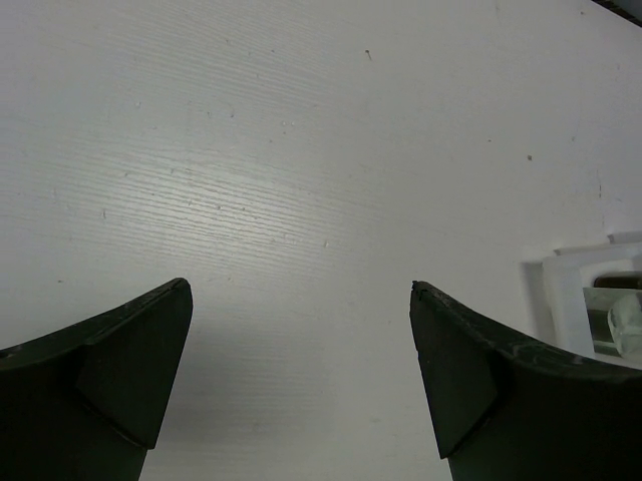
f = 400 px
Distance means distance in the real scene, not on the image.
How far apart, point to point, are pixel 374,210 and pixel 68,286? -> 23.9 cm
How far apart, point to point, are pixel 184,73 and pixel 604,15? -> 50.1 cm
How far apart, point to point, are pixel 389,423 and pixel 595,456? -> 30.8 cm
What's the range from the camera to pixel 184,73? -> 29.4 cm
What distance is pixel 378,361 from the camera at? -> 33.5 cm
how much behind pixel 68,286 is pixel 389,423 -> 7.5 cm
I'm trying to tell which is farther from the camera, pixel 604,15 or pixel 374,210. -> Pixel 604,15
